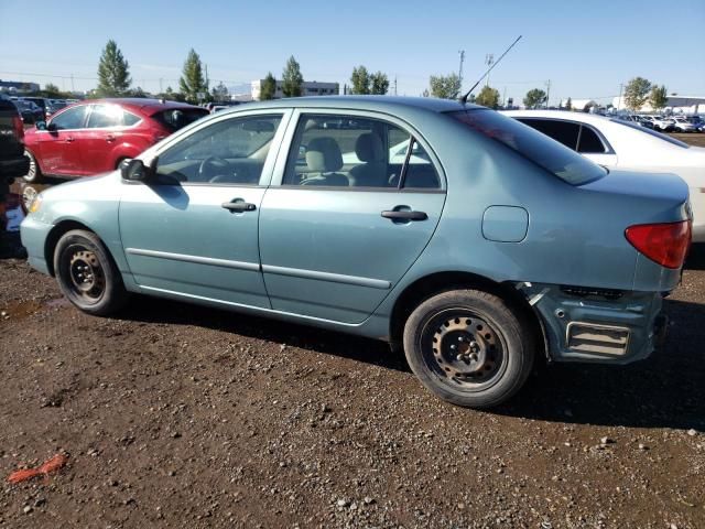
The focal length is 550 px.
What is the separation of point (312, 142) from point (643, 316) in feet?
7.08

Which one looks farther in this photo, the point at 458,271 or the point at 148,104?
the point at 148,104

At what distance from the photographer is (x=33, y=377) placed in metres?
3.54

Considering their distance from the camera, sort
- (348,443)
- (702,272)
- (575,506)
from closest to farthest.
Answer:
(575,506), (348,443), (702,272)

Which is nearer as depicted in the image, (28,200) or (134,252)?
(134,252)

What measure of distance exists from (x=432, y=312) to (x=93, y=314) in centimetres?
289

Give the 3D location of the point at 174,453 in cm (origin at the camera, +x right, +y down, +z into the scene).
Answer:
(-90, 95, 279)

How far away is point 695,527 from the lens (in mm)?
2299

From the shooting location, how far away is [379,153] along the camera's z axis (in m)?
3.38

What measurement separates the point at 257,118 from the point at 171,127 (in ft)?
20.9

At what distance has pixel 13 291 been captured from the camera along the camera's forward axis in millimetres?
5078

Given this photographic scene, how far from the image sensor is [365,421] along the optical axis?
3.09 m

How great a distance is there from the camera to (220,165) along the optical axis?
12.7ft

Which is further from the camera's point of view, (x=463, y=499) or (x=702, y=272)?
(x=702, y=272)

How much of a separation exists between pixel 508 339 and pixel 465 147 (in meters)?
1.09

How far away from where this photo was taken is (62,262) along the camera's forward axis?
4465 millimetres

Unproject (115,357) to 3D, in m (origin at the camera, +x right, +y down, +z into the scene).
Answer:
(-1.64, 0.64, 3.82)

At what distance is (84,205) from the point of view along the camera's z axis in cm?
423

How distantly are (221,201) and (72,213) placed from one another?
4.77ft

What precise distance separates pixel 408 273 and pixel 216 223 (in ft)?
4.47

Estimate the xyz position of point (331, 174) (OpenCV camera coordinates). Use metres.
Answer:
(-0.13, -0.56, 3.48)

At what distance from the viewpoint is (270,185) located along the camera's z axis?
140 inches

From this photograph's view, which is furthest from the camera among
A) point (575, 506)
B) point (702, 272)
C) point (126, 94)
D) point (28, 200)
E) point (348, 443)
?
point (126, 94)
